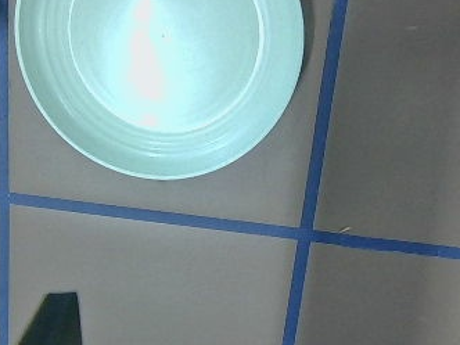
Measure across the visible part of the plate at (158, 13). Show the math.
True span ≈ 19.5 cm
Opposite edges: (15, 31), (302, 31)
Span in the image = 302 - 15 = 287 px
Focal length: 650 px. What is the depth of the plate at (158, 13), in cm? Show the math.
Distance from the camera = focal length * true span / span in the image = 650 * 19.5 / 287 = 44.2 cm
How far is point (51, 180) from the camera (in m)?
0.499
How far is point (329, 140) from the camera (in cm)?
47.0
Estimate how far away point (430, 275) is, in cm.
49.5
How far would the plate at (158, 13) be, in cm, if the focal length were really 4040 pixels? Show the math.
Distance from the camera = focal length * true span / span in the image = 4040 * 19.5 / 287 = 274.5 cm
